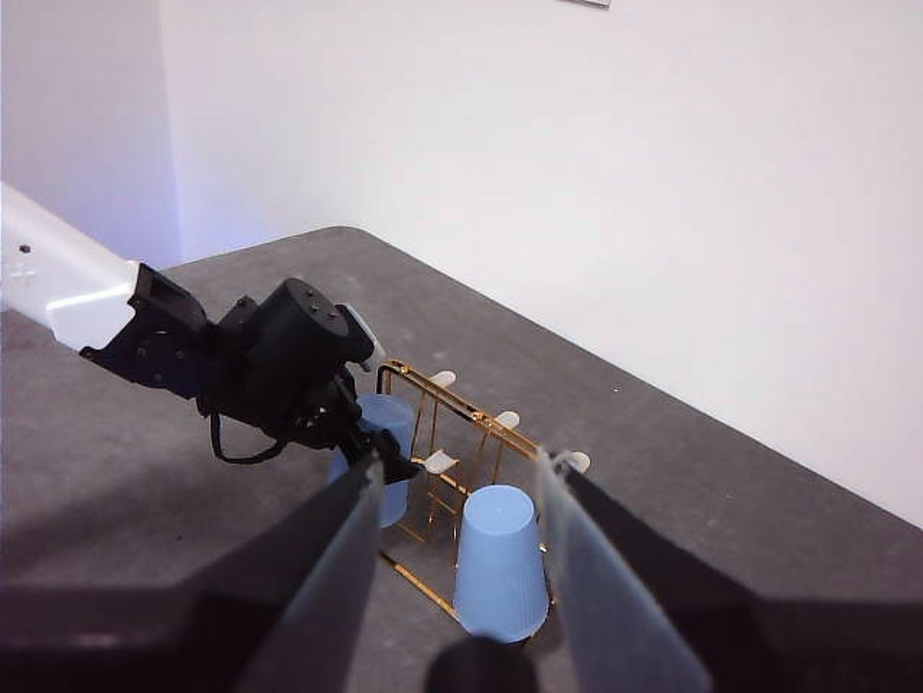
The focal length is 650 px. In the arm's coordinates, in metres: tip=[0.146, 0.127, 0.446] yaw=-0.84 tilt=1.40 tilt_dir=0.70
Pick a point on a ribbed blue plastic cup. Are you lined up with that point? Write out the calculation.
Ribbed blue plastic cup: at (501, 595)
Spot straight below the gripper: (424, 652)
Offset right in the picture ≈ 0.087 m
Offset up in the picture ≈ 0.233 m
Picture right, in the arm's axes = (cos(yaw), sin(yaw)) = (cos(-0.84), sin(-0.84)) = (0.667, -0.745)
Picture up, in the arm's axes = (-sin(yaw), cos(yaw)) = (0.745, 0.667)
Move = offset right · picture right + offset up · picture up = 0.087 · (0.667, -0.745) + 0.233 · (0.745, 0.667) = (0.232, 0.091) m
Target = tip + move = (0.146, 0.127) + (0.232, 0.091) = (0.378, 0.218) m
Distance to move = √(0.232² + 0.091²) = 0.249 m
Lined up (within 0.02 m)? 0.249 ≥ 0.02, so no
